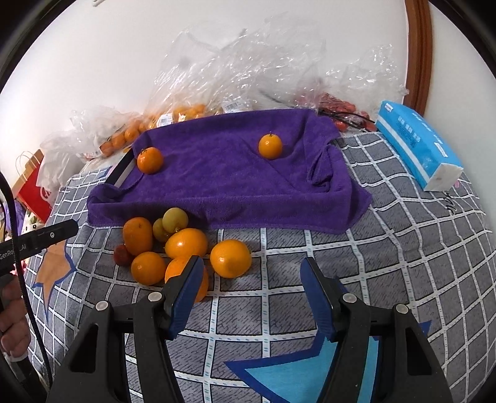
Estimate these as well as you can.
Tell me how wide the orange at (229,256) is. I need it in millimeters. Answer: Around 32 mm
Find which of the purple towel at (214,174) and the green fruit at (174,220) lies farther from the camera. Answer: The purple towel
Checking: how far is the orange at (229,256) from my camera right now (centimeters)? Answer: Around 14.6 cm
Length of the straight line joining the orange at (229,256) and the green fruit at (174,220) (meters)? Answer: Around 0.064 m
